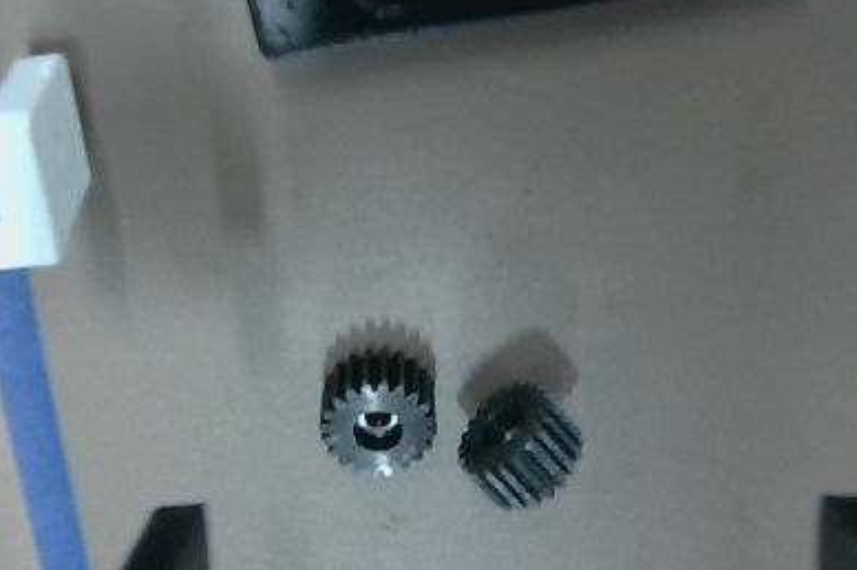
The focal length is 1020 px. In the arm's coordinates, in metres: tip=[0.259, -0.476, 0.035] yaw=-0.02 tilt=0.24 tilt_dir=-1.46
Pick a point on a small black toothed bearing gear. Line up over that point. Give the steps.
Small black toothed bearing gear: pixel (522, 442)
Where the gripper would land: (486, 389)
Offset right in the picture ≈ 0.005 m
Offset up in the picture ≈ -0.006 m
Picture right, in the arm's axes = (cos(yaw), sin(yaw)) = (cos(-0.02), sin(-0.02)) = (1.000, -0.020)
Picture up, in the arm's axes = (-sin(yaw), cos(yaw)) = (0.020, 1.000)
Move = offset right * picture right + offset up * picture up = 0.005 * (1.000, -0.020) + (-0.006) * (0.020, 1.000) = (0.005, -0.006) m
Goal = tip + move = (0.259, -0.476) + (0.005, -0.006) = (0.264, -0.482) m
Distance to move = sqrt(0.005^2 + (-0.006)^2) = 0.008 m
Lined up to begin with (within 0.02 m)? 0.008 < 0.02, so yes
